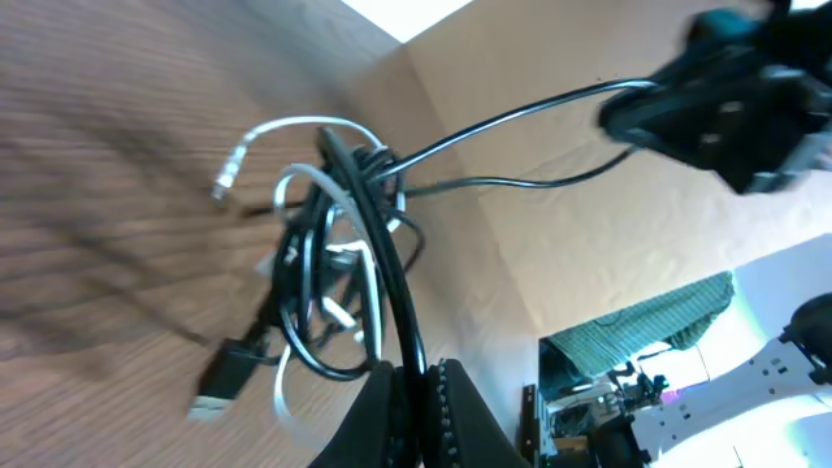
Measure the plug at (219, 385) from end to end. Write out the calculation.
Actual span ≈ 4.7 cm
Opposite edges: (198, 419), (246, 344)
Span in pixels = √((246 − 198)² + (419 − 344)²) = 89 px
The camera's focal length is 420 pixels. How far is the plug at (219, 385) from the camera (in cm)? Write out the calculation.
Depth = focal length × actual span / span in pixels = 420 × 4.7 / 89 = 22.2 cm
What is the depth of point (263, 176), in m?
0.322
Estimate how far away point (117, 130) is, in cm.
22.3
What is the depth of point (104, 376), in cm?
17.1
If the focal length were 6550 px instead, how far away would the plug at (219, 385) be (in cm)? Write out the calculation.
Depth = focal length × actual span / span in pixels = 6550 × 4.7 / 89 = 345.9 cm
